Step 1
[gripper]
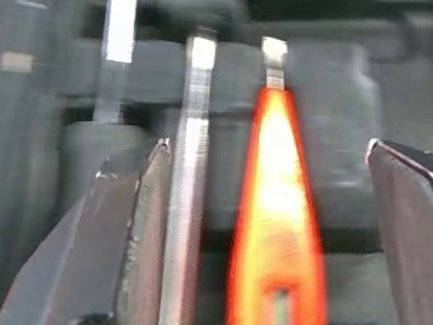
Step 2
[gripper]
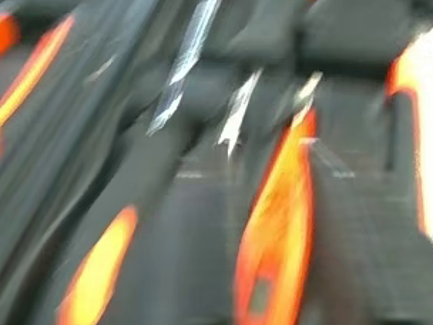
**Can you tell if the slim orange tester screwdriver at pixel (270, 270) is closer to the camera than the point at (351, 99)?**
yep

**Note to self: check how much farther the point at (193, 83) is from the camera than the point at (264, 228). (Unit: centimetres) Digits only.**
3.7

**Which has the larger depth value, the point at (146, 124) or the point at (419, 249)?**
point at (146, 124)

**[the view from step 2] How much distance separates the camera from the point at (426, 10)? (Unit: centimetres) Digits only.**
20.2

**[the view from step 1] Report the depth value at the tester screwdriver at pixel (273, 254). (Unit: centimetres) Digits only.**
11.6

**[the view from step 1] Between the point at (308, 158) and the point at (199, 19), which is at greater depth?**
point at (199, 19)

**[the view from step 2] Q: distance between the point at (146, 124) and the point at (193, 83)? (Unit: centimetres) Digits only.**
2.2

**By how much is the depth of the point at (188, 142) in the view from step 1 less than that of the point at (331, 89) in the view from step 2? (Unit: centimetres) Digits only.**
3.2

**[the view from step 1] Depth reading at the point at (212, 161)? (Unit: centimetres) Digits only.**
14.2

